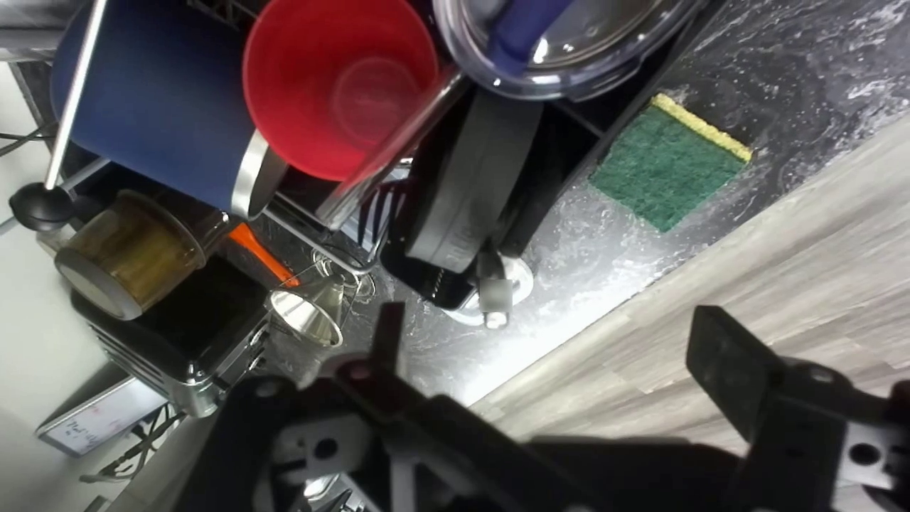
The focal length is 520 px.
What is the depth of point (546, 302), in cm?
53.5
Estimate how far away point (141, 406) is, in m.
1.347
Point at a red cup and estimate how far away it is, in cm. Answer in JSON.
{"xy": [339, 57], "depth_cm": 26.6}
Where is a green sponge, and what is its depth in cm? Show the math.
Pixel: (674, 158)
Endpoints: (636, 214), (703, 121)
Apparent size = sqrt((703 - 636)^2 + (214 - 121)^2) = 115 px
Real size: about 7.9 cm
Distance from the camera = focal length * real size / apparent size = 520 * 7.9 / 115 = 35.7 cm
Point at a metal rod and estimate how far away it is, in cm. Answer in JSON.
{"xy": [77, 94], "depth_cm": 23.9}
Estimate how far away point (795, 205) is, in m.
1.280
